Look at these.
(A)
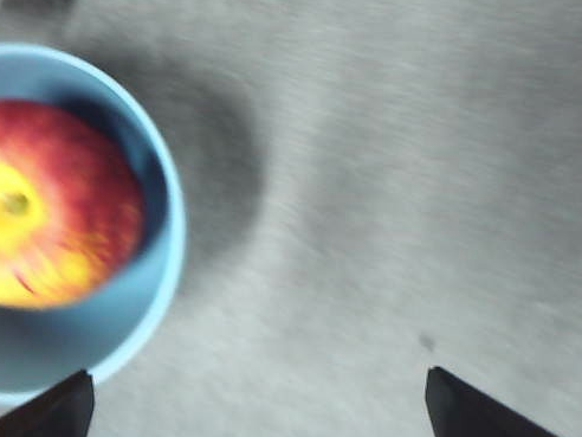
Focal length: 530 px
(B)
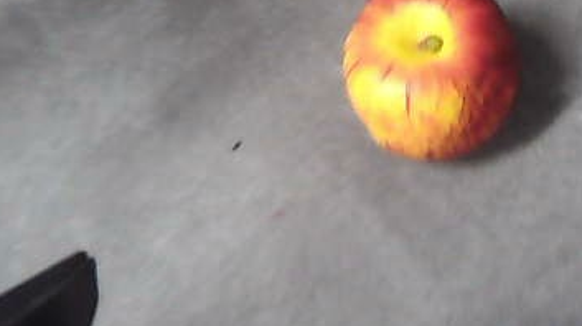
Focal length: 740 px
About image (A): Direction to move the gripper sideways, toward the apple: left.
